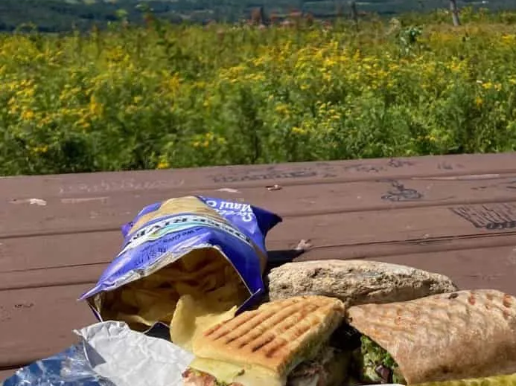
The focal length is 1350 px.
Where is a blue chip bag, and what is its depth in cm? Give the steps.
Location: (186, 265)
Endpoints: (92, 310), (280, 221)
Size in the image = sqrt((280 - 92)^2 + (310 - 221)^2) = 208 px
Real size: about 13.7 cm
Distance from the camera = focal length * real size / size in the image = 1350 * 13.7 / 208 = 88.9 cm
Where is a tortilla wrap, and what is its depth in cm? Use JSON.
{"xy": [450, 335], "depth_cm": 77.9}
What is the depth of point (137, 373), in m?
0.803
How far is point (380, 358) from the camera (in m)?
0.780
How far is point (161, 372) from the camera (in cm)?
80.7
